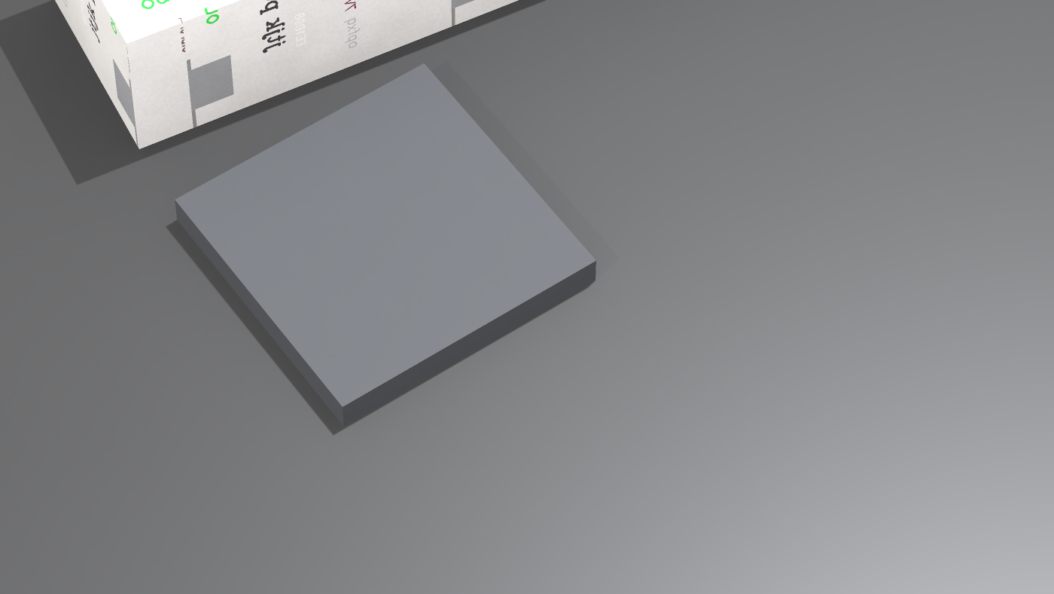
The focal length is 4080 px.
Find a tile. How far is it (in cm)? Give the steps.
Pixel: (385, 243)
Opposite edges: (254, 315), (513, 165)
Size in pixels = √((513 − 254)² + (315 − 165)²) = 299 px
Actual size ≈ 6.6 cm
Depth = focal length × actual size ÷ size in pixels = 4080 × 6.6 ÷ 299 = 90.1 cm
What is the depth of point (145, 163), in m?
0.893
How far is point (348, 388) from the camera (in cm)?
85.1
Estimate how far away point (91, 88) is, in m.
0.905
